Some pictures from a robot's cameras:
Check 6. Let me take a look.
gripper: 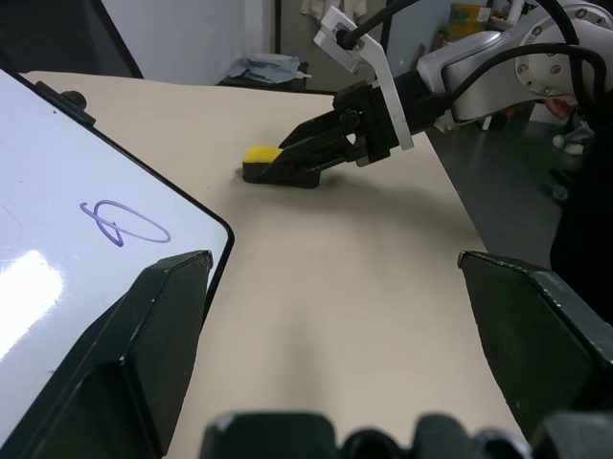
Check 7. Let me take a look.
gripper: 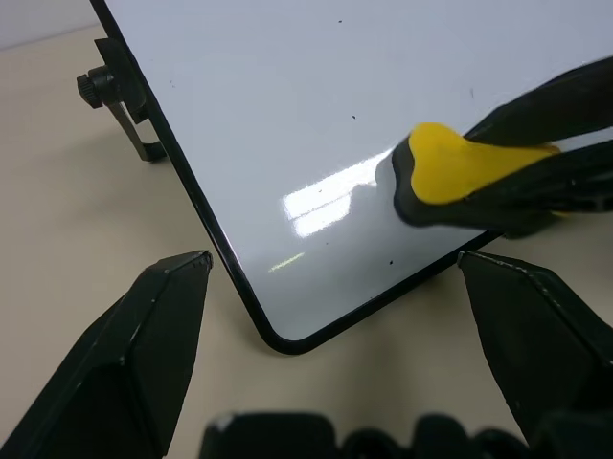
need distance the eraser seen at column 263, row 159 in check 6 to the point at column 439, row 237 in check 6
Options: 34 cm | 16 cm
16 cm
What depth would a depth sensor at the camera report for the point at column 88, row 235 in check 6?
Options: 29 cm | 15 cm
15 cm
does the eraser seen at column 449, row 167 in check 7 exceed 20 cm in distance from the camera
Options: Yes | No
No
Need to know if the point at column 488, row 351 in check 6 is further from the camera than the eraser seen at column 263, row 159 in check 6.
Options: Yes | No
No
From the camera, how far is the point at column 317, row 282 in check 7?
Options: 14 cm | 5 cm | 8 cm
14 cm
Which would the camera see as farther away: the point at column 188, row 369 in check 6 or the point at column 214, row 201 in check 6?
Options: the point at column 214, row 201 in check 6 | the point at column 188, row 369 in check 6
the point at column 214, row 201 in check 6
